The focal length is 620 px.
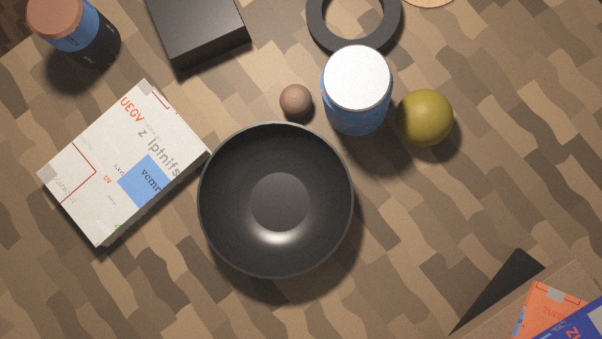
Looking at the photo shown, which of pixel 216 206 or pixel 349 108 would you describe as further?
pixel 216 206

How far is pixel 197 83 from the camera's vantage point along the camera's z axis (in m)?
0.783

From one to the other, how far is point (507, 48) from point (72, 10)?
50.7 centimetres

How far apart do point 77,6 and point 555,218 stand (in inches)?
23.27

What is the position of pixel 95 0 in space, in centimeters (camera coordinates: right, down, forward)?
(-26.8, -22.0, 80.9)

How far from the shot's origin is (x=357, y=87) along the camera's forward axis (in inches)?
24.93

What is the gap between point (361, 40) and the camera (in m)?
0.748

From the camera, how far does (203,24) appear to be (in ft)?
2.414

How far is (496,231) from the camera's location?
0.730m

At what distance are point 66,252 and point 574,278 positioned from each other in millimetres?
588

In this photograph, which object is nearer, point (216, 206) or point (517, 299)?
point (517, 299)

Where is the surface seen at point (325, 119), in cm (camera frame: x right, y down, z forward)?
(3.0, -6.1, 76.4)

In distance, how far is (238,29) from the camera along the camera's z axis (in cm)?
73.5

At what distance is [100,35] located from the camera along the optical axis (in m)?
0.733

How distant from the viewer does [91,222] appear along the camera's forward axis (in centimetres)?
73.7

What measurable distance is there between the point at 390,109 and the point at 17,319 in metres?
0.523

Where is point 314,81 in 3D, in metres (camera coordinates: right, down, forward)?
(0.017, -0.109, 0.771)

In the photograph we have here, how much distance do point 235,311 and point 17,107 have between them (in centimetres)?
38.3

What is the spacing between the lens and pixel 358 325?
73.0 cm

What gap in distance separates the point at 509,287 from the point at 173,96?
462mm
